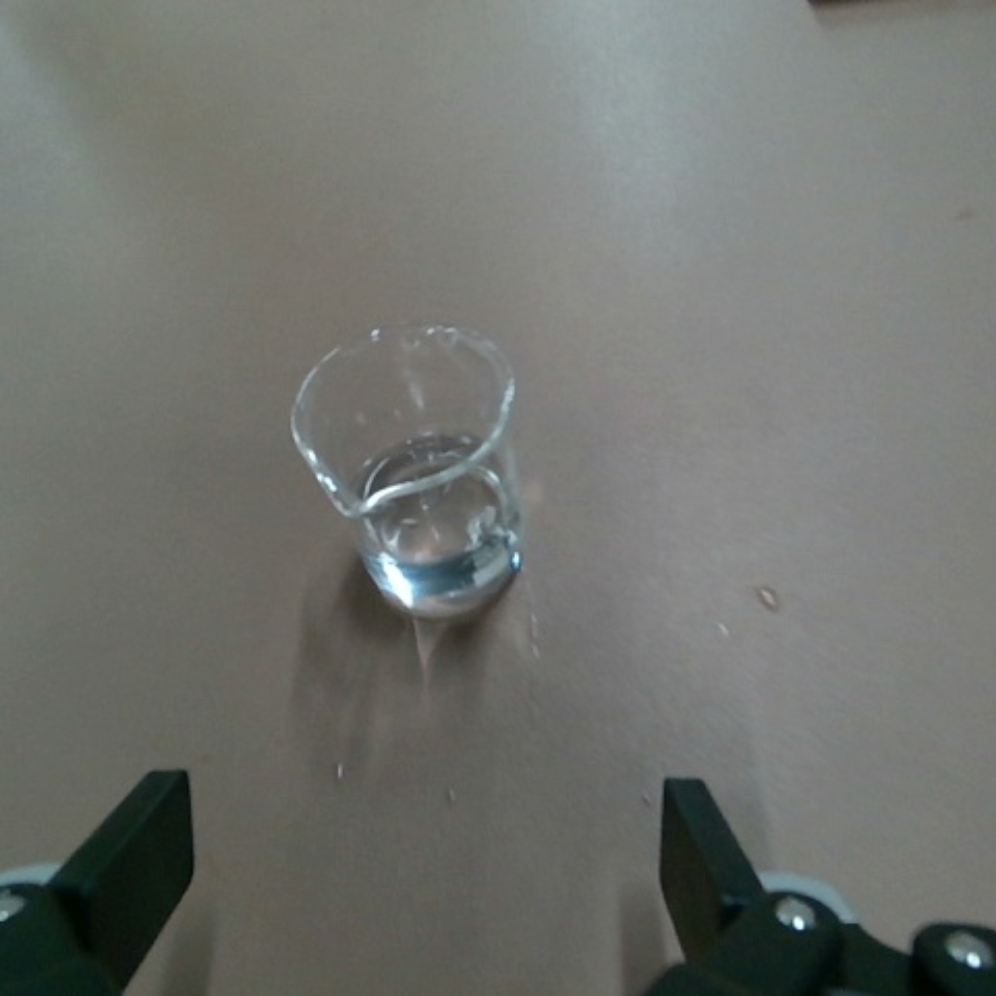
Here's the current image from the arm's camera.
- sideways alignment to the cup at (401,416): left: 14 mm
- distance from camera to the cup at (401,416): 244 mm
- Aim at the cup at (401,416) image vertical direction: up
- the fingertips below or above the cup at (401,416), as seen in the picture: below
